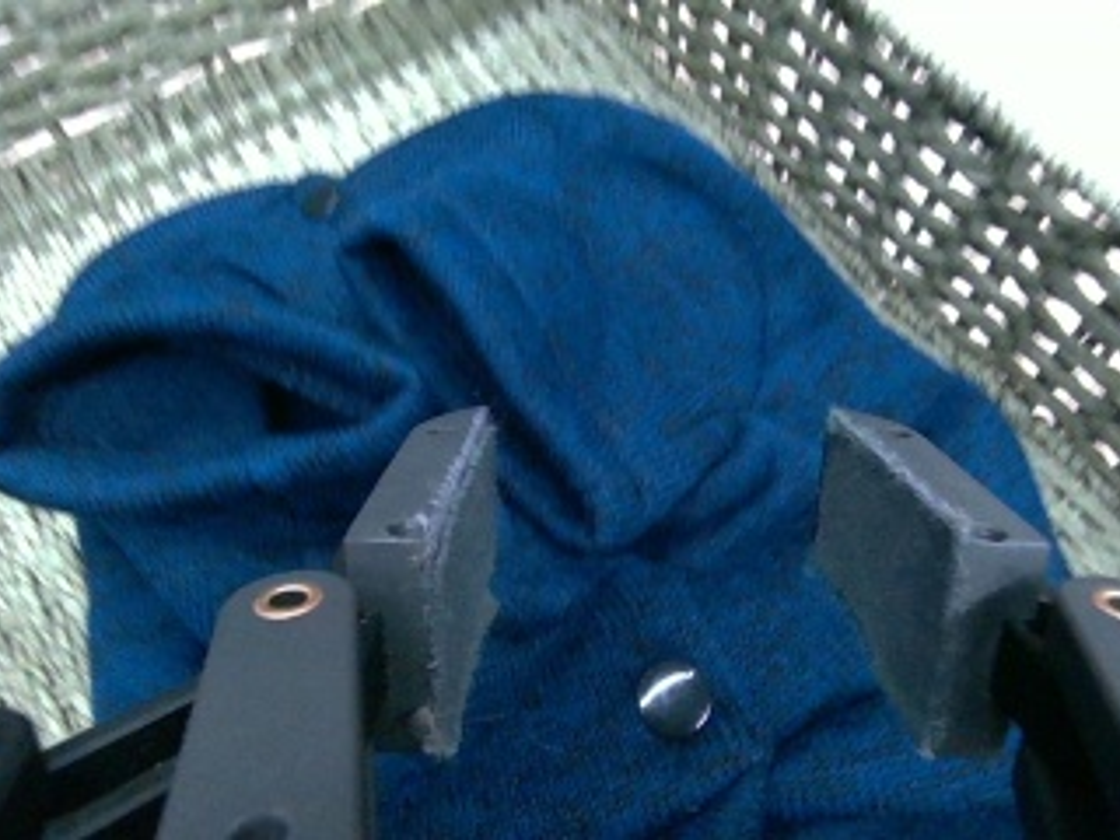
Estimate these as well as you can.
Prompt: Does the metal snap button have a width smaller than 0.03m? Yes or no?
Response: yes

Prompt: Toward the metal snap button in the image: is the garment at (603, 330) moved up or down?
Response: down

